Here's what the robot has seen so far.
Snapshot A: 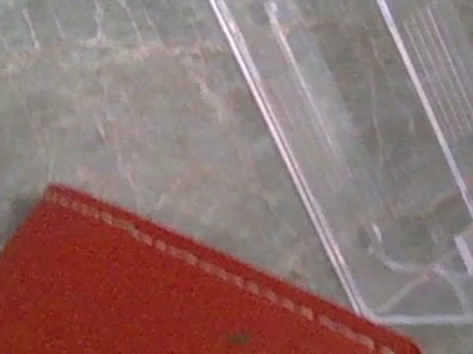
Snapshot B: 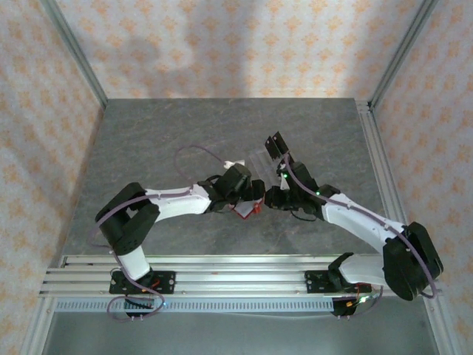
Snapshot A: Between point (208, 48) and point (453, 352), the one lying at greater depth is point (453, 352).
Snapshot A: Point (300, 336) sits 4 in from the camera.
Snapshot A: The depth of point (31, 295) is 5 in.
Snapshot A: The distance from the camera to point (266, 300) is 4 in.
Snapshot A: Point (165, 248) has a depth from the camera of 4 in.
